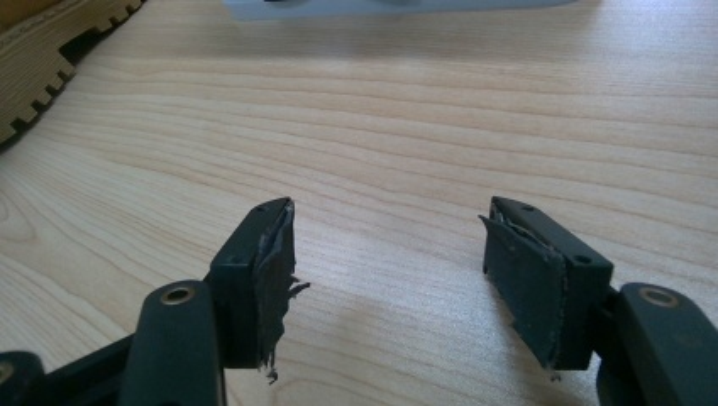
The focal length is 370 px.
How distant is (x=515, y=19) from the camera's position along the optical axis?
0.17 m

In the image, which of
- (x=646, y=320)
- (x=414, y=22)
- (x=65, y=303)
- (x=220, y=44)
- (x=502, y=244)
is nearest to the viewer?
(x=646, y=320)

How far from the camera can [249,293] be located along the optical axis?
65 millimetres

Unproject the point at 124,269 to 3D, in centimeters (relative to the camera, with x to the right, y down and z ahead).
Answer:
(-10.1, 2.9, 15.8)

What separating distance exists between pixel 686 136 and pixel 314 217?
12.5cm

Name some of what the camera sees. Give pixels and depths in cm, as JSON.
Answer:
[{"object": "bare worktop", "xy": [407, 127], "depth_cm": 15.2}]

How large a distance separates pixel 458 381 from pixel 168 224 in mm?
136

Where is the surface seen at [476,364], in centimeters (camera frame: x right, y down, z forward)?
(3.1, 4.3, 9.7)

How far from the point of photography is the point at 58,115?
0.869 ft

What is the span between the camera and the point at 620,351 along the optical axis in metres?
0.06

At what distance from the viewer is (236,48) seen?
236 mm

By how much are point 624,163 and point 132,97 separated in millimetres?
274

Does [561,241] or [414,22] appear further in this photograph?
[414,22]

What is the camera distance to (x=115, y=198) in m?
0.19

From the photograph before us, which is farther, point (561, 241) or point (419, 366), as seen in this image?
point (419, 366)

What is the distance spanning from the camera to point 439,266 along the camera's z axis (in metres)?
0.12

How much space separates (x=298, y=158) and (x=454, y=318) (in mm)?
94

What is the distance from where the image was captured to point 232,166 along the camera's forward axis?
0.17m
